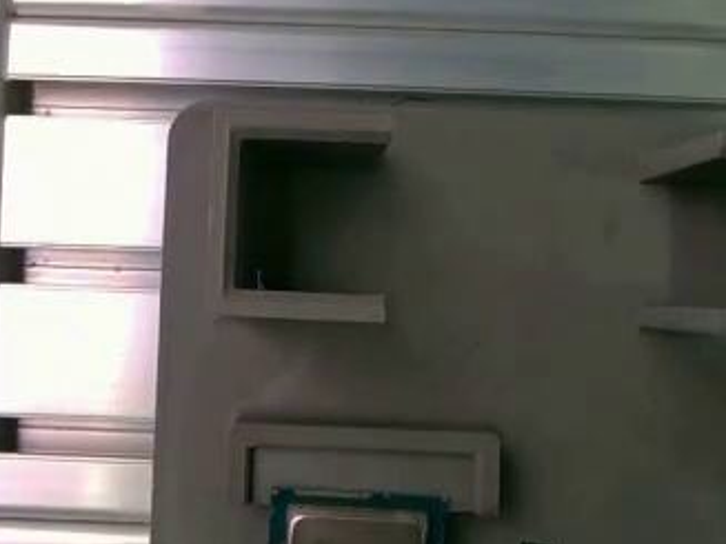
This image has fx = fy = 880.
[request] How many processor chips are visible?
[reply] One.
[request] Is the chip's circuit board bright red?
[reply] No, it's blue-green.
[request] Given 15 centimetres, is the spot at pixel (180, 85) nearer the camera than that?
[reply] no
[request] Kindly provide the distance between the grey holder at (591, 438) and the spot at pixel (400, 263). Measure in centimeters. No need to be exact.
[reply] 6 centimetres
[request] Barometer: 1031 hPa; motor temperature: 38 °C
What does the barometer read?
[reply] 1031 hPa.
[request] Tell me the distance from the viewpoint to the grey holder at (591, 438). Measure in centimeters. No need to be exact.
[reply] 20 centimetres
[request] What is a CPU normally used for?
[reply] Processing instructions in a computer.
